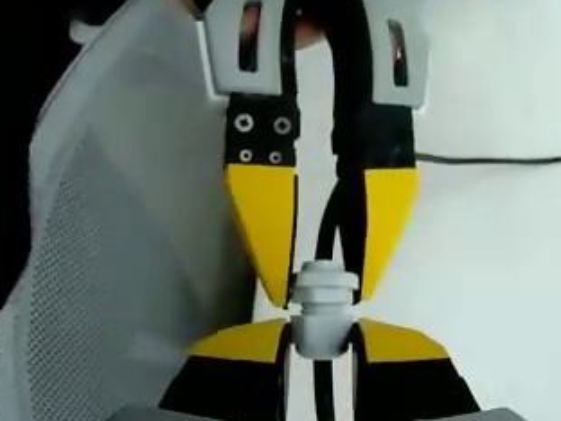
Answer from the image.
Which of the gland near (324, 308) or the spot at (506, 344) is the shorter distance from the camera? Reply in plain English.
Closer: the gland near (324, 308)
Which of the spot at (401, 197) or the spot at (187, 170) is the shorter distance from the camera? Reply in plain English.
Closer: the spot at (401, 197)
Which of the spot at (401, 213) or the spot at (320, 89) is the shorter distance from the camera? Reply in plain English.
Closer: the spot at (401, 213)
